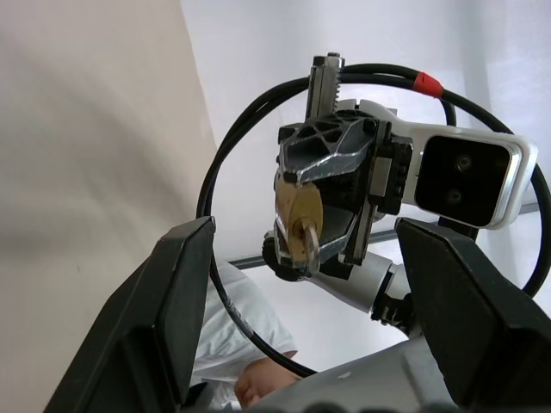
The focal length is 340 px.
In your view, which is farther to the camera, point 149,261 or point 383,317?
point 383,317

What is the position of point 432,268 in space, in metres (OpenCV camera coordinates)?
(0.039, 0.015, 0.083)

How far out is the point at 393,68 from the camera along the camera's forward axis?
0.16 meters

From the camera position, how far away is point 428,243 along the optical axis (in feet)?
0.28

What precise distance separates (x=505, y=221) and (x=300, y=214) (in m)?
0.11

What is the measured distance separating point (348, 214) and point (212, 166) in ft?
0.31

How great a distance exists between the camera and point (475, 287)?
0.219 feet

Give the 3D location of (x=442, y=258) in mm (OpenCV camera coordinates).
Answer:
(39, 12, 79)

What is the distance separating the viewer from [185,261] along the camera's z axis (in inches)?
2.94

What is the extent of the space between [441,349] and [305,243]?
0.139ft

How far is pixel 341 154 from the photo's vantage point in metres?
0.11

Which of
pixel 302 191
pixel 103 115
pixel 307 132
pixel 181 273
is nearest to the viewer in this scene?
pixel 181 273

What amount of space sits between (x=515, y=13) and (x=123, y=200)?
1.06 m

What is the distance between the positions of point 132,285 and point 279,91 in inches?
5.68

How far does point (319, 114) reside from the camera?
0.15 m

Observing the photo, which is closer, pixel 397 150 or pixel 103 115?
pixel 397 150

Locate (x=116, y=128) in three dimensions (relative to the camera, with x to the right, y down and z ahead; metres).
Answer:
(-0.134, -0.066, 0.285)

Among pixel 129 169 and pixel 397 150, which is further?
pixel 129 169

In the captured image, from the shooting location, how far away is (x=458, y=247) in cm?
7.8

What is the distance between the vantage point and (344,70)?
16.6 centimetres

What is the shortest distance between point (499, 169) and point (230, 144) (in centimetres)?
13.9

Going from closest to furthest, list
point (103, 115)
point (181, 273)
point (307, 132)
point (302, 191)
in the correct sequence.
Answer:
point (181, 273) < point (302, 191) < point (307, 132) < point (103, 115)

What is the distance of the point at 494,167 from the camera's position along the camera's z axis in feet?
0.48
